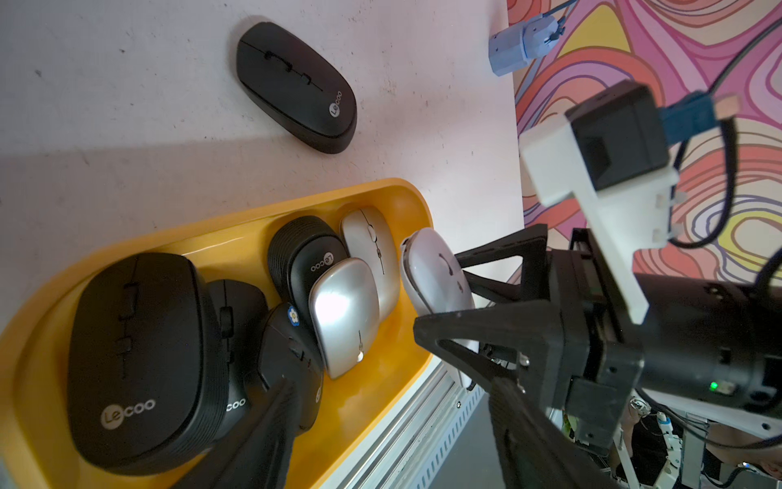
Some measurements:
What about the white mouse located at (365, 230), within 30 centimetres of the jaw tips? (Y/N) Y.
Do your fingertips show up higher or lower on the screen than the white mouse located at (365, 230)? The fingertips are lower in the frame.
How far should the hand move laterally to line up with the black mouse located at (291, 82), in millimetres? It comes to 70 millimetres to the left.
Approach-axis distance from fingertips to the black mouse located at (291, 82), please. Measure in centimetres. Approximately 15.5 centimetres.
